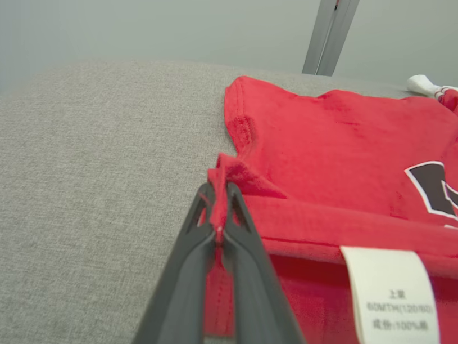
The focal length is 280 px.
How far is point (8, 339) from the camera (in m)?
0.123
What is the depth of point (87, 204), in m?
0.177
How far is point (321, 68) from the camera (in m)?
0.641
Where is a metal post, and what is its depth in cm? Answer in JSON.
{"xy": [334, 27], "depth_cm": 58.0}
